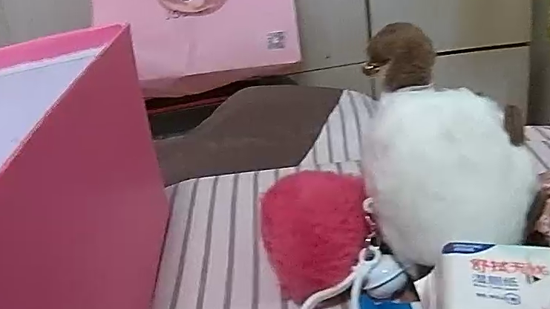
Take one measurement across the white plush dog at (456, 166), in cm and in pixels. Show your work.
Actual size ~ 6.5 cm
Endpoints: (367, 190), (527, 149)
Apparent size = sqrt((527 - 367)**2 + (190 - 149)**2) = 165 px
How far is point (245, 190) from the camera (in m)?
0.319
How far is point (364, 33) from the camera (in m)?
0.968
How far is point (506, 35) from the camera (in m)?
1.025
